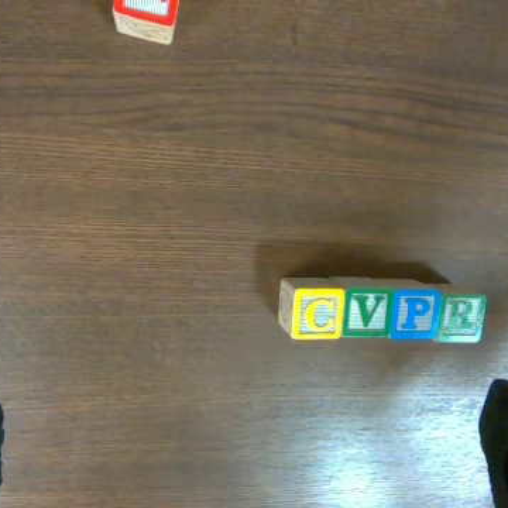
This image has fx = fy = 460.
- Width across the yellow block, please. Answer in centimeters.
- 3.0cm
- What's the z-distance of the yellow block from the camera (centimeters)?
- 26.1cm
